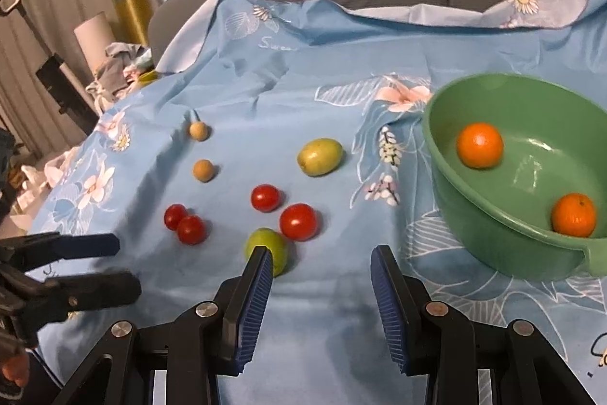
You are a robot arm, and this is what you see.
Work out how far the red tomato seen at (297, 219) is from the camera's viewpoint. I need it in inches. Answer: 9.3 in.
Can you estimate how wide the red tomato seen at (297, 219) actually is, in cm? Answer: 3.2 cm.
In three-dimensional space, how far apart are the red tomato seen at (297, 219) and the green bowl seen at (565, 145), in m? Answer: 0.282 m.
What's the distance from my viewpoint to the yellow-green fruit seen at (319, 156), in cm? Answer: 28.5 cm.
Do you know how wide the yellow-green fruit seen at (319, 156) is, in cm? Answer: 4.6 cm.
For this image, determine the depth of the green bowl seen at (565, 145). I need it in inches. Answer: 9.2 in.
